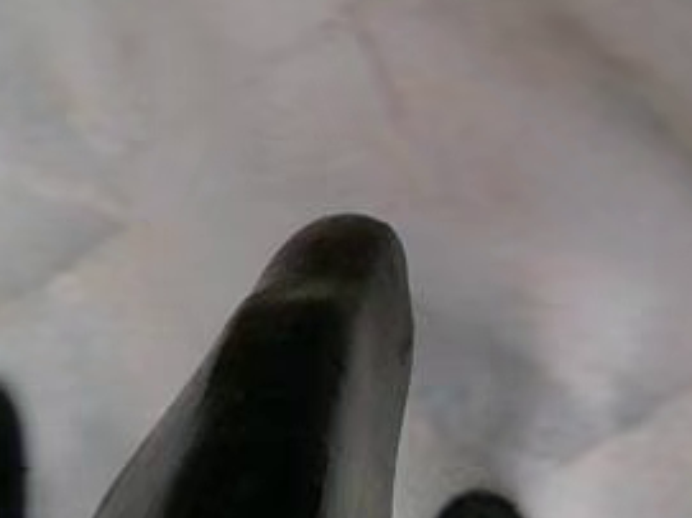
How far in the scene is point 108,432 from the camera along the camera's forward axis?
26.88 inches

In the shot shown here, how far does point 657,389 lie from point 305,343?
60.3 centimetres

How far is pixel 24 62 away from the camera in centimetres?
70.6

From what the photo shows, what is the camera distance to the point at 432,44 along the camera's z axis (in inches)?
26.20

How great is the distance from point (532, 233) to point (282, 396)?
0.60 meters

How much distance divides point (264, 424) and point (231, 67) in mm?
637

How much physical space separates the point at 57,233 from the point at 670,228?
393 mm

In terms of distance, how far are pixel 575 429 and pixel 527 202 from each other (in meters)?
0.15

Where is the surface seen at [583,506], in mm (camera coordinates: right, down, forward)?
(148, 153, 641)

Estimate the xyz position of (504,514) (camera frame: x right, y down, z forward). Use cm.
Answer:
(9.9, 15.7, 64.6)

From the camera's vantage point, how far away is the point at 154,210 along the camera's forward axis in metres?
0.69

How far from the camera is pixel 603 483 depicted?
2.100 ft

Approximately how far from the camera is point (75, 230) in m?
0.69

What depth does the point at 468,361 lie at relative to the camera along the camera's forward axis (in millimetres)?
655

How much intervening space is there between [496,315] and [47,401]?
0.943 feet

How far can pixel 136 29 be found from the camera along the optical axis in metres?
0.70

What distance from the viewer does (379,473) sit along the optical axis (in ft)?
0.27

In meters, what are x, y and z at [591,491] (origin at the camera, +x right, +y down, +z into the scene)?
(0.153, 0.144, 0.641)
